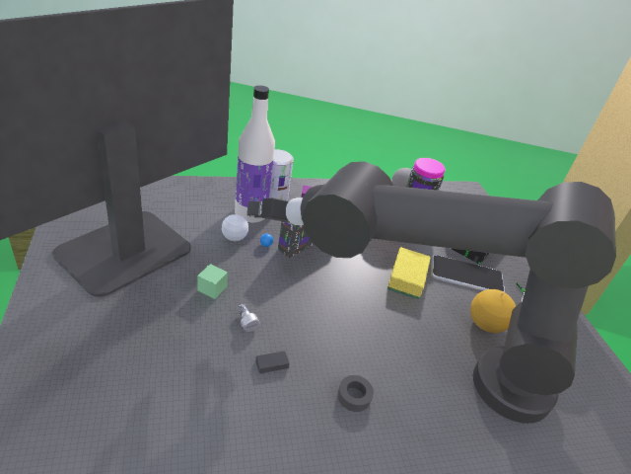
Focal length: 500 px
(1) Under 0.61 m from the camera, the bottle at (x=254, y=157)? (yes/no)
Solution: No.
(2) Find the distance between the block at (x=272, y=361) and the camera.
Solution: That's 0.822 m.
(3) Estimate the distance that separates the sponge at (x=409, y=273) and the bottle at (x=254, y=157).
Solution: Close to 0.396 m.
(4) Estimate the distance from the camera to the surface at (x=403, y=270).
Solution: It's roughly 1.018 m from the lens.
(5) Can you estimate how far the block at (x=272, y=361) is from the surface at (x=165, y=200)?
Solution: They're about 0.511 m apart.
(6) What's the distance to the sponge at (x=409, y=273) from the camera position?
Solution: It's 1.014 m away.
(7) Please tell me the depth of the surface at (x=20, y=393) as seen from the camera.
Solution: The camera is 0.729 m from the surface at (x=20, y=393).
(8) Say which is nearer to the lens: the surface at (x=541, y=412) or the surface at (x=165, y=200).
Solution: The closer one is the surface at (x=541, y=412).
